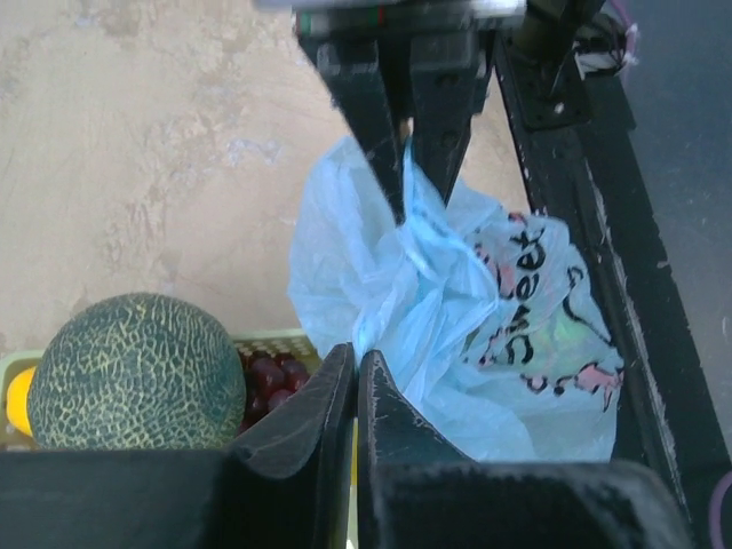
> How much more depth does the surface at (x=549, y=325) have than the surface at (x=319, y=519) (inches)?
11.0
